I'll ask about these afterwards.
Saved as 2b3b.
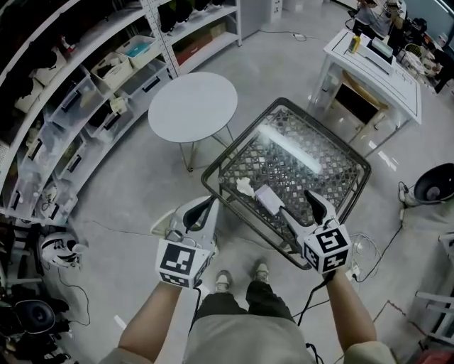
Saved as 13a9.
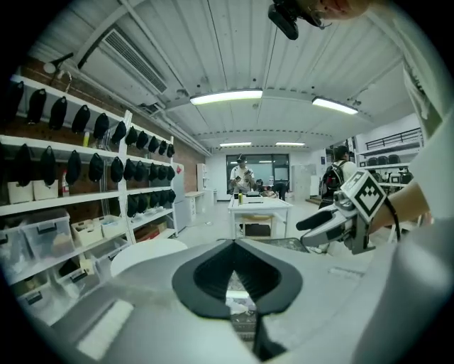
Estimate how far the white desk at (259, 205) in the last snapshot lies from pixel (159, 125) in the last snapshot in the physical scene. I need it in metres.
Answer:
2.8 m
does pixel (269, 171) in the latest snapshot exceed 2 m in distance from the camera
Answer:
yes
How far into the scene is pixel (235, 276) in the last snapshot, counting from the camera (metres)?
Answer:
0.4 m
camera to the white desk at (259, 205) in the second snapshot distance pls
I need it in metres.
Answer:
1.3 m
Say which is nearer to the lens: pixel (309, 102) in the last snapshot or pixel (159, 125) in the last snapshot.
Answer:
pixel (309, 102) in the last snapshot
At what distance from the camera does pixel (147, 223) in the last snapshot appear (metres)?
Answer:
1.7 m
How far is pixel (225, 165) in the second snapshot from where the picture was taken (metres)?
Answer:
5.1 m
